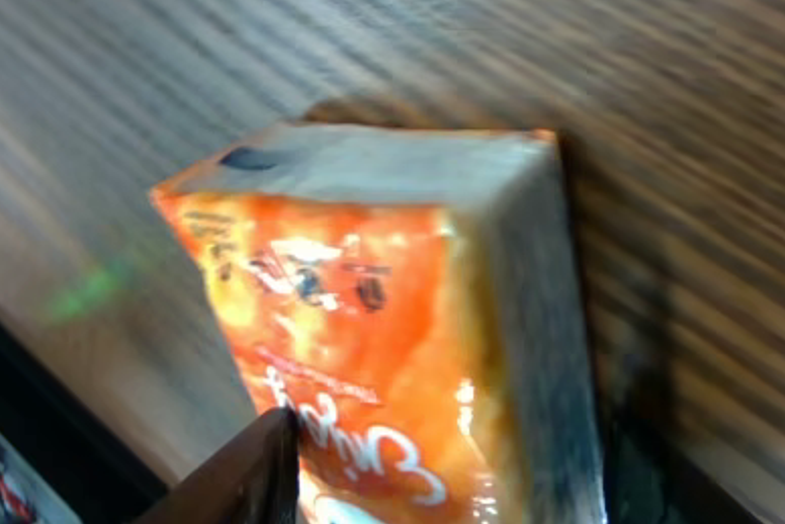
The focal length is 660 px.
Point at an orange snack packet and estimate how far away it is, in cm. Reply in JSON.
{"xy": [373, 239], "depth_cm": 6.6}
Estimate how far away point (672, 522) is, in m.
0.066
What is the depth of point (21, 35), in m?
0.146
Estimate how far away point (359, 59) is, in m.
0.092
